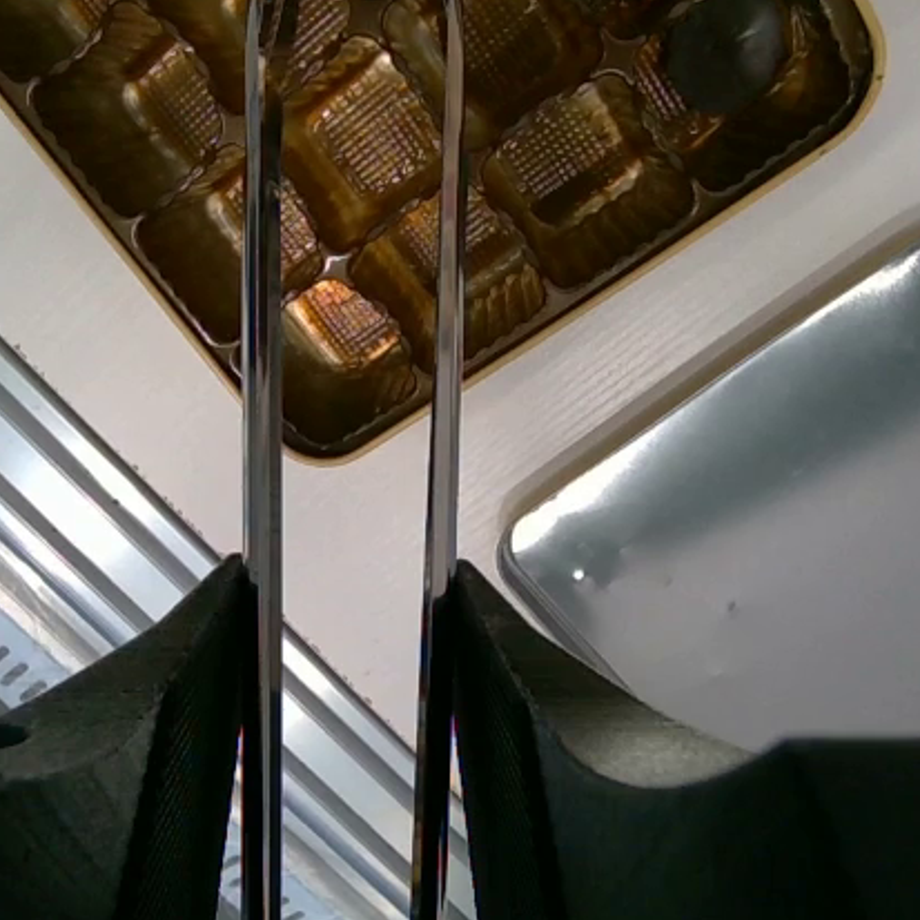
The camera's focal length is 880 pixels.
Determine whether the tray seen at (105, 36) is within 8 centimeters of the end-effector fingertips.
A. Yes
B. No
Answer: B
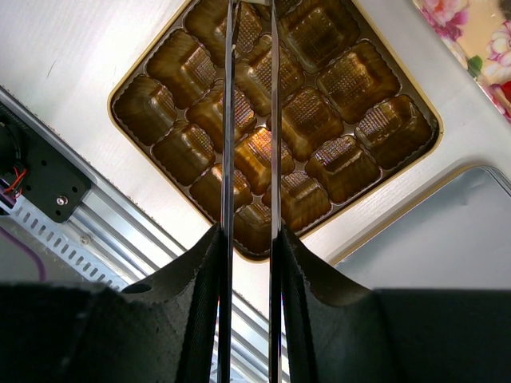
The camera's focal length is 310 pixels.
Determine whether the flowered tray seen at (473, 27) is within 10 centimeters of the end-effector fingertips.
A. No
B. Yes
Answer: A
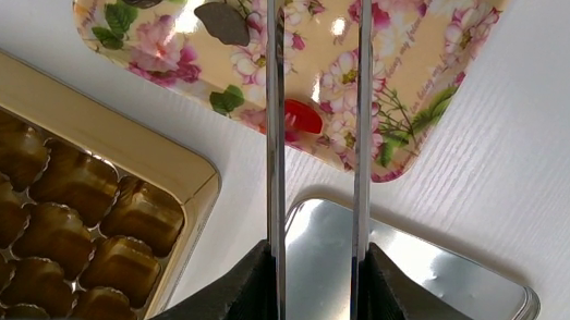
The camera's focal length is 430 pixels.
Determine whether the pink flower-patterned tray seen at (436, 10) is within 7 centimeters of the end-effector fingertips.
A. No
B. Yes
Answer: A
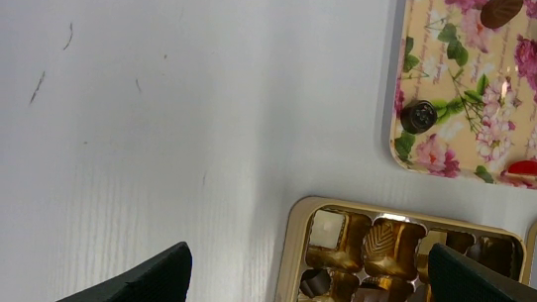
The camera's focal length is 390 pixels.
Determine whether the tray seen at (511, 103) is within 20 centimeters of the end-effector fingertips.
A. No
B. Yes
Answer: A
